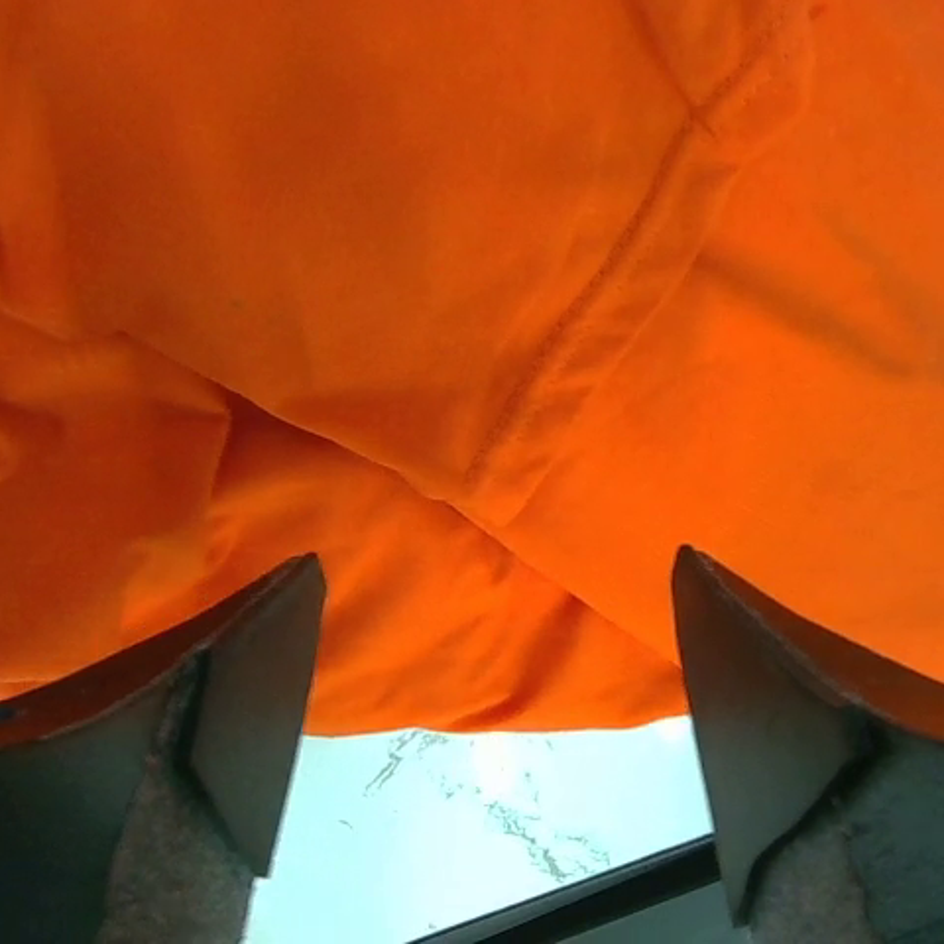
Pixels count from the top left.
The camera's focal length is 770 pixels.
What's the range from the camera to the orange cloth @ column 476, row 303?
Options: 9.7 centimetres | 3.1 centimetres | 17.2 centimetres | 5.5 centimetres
17.2 centimetres
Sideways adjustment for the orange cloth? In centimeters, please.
0.4 centimetres to the left
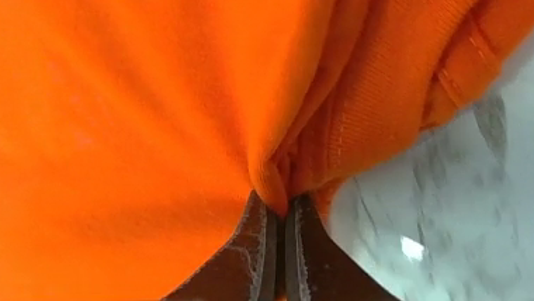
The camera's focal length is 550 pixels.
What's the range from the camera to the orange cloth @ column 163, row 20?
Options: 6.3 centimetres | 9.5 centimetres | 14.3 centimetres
14.3 centimetres
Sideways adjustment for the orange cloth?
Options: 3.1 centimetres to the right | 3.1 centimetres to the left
3.1 centimetres to the left
